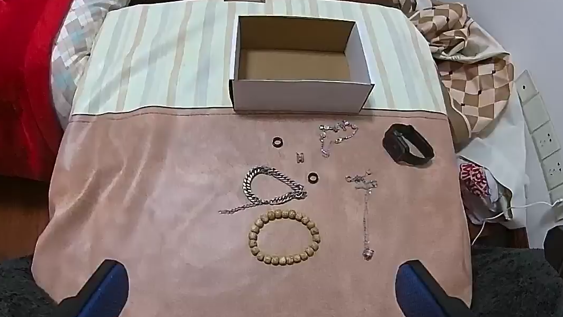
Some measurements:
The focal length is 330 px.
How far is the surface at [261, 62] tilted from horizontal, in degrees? 1
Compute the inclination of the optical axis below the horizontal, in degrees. 66
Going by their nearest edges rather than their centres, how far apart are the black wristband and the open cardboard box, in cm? 4.6
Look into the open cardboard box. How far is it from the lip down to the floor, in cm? 6.6
